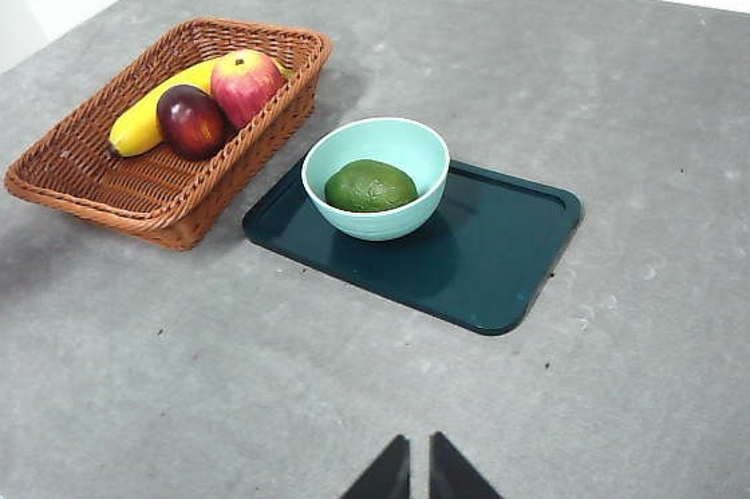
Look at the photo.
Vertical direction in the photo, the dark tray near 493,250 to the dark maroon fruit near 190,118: up.
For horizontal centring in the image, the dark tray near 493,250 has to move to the left.
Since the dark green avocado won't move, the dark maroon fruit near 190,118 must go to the right in the image to meet it.
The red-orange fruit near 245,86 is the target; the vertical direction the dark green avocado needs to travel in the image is up.
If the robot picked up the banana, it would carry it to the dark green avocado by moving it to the right in the frame.
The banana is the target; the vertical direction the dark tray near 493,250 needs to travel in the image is up.
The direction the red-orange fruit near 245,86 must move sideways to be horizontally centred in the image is right.
